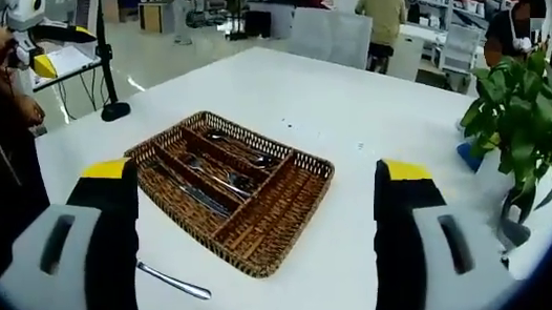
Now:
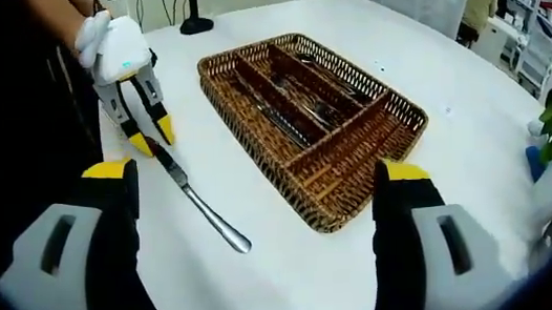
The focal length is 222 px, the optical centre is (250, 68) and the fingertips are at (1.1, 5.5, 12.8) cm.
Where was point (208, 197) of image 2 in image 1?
[162, 268]
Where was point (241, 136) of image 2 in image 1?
[173, 215]
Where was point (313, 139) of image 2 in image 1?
[233, 207]
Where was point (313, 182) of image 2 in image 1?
[240, 242]
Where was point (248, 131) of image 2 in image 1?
[177, 211]
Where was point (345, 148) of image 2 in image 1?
[263, 209]
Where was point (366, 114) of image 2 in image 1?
[278, 174]
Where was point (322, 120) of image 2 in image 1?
[237, 190]
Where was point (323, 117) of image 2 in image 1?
[238, 186]
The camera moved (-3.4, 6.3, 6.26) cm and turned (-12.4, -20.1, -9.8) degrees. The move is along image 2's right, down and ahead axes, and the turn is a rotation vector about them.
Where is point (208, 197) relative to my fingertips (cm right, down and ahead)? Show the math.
Match in image 1: (162, 268)
Lens distortion: too large to triangulate
Estimated depth ≈ 23.8 cm
Right of the camera ≈ -5.2 cm
Down from the camera ≈ 16.0 cm
From the fingertips = (right, down, depth) - fingertips = (-5.2, 16.0, 23.8) - (1.1, 5.5, 12.8) = (-6.3, 10.5, 11.0) cm
Between the fingers? no
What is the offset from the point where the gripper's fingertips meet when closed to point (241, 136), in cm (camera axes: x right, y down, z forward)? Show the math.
Match in image 1: (173, 215)
Lens distortion: too large to triangulate
Estimated depth ≈ 30.7 cm
Right of the camera ≈ -1.3 cm
Down from the camera ≈ 9.7 cm
From the fingertips = (right, down, depth) - fingertips = (-1.3, 9.7, 30.7) - (1.1, 5.5, 12.8) = (-2.4, 4.2, 17.9) cm
Between the fingers? no
